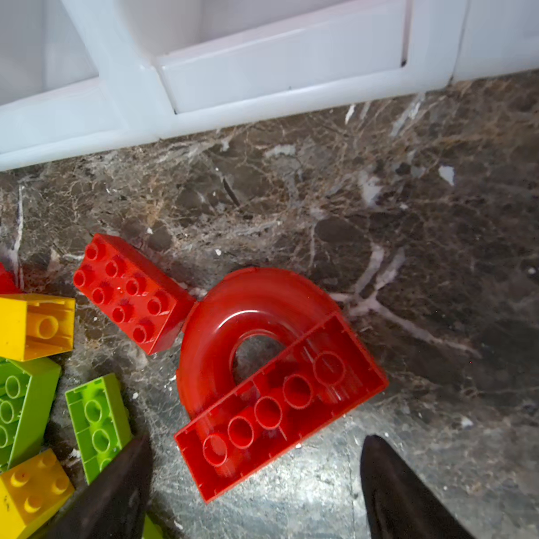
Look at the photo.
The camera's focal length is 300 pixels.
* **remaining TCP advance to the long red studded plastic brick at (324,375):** 2.9 cm
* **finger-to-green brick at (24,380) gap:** 16.7 cm
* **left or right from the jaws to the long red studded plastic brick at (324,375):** Right
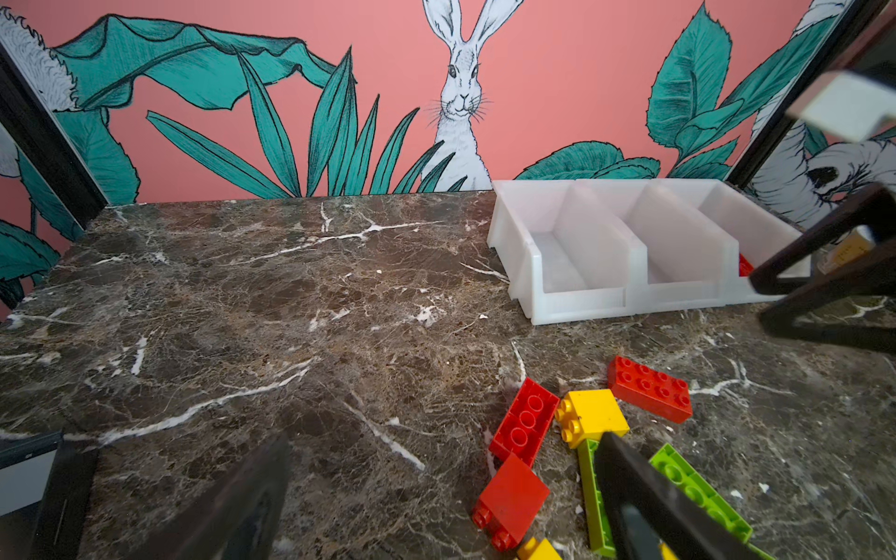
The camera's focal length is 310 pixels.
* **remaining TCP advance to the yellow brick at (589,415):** 11.3 cm
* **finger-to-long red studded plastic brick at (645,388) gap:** 27.2 cm
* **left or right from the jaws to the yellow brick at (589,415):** Right
